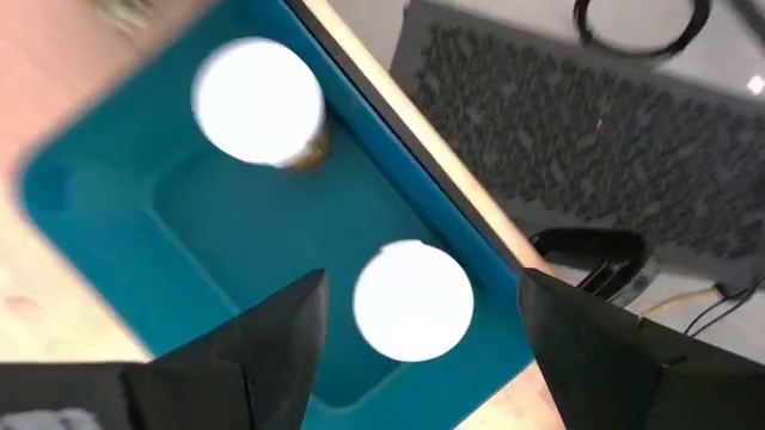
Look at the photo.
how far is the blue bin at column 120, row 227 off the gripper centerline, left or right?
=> 13.5 centimeters left, approximately.
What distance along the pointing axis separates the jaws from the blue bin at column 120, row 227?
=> 7.1 centimeters in the pointing direction.
